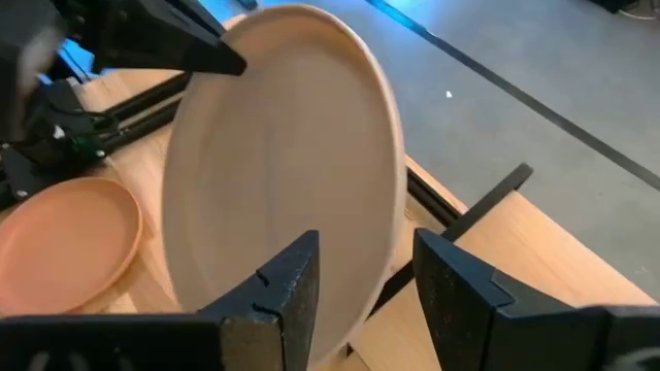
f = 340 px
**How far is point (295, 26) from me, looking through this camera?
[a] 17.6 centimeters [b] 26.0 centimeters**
a

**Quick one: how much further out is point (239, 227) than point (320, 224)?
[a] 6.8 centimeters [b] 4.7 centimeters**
b

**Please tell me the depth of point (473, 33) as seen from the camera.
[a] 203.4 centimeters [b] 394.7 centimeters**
a

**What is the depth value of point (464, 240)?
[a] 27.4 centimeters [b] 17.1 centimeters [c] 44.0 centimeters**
a

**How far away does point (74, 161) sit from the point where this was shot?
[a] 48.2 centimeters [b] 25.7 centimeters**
a

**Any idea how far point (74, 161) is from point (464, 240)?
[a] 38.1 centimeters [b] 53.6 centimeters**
b

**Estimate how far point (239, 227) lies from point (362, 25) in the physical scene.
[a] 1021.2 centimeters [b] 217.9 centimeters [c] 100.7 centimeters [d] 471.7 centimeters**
b

